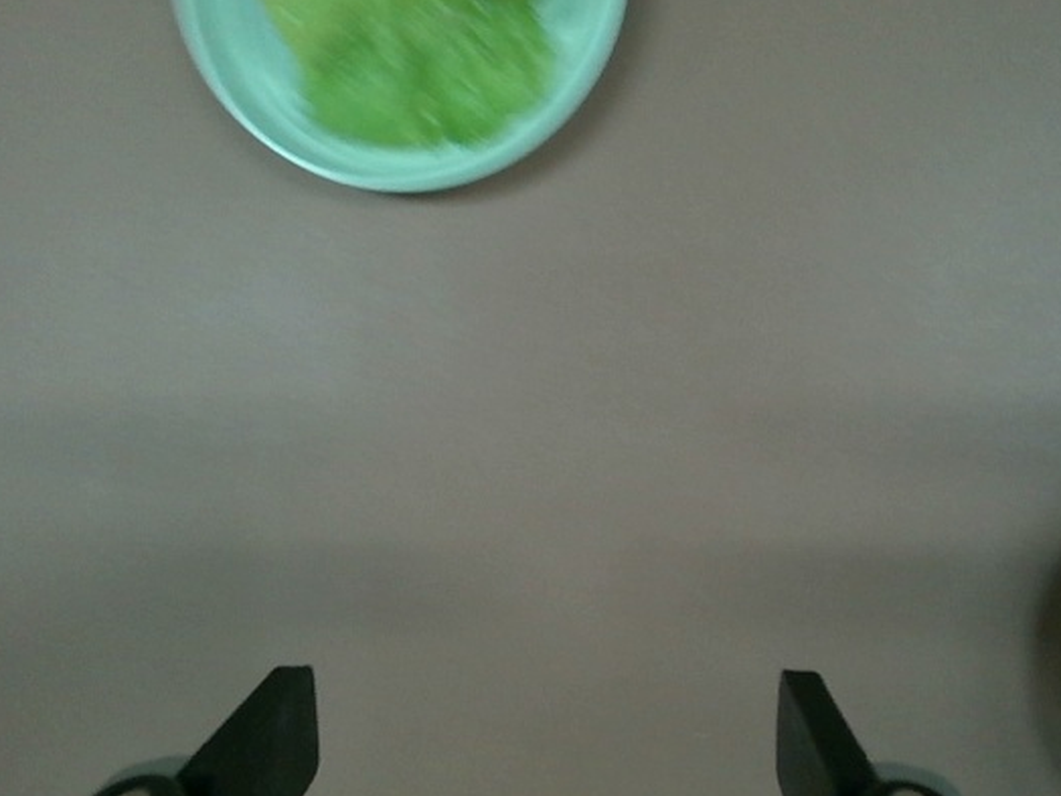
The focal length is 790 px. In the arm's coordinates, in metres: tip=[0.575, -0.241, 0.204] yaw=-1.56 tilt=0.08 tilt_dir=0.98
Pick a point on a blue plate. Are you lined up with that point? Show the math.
Blue plate: at (246, 61)
Spot straight below the gripper: (604, 533)
Offset right in the picture ~ -0.156 m
Offset up in the picture ~ 0.218 m
Picture right, in the arm's axes = (cos(yaw), sin(yaw)) = (cos(-1.56), sin(-1.56)) = (0.011, -1.000)
Picture up, in the arm's axes = (-sin(yaw), cos(yaw)) = (1.000, 0.011)
Move = offset right * picture right + offset up * picture up = -0.156 * (0.011, -1.000) + 0.218 * (1.000, 0.011) = (0.216, 0.158) m
Target = tip + move = (0.575, -0.241) + (0.216, 0.158) = (0.791, -0.083) m
Distance to move = sqrt(0.216**2 + 0.158**2) = 0.268 m
Lined up (within 0.02 m)? 0.268 >= 0.02, so no
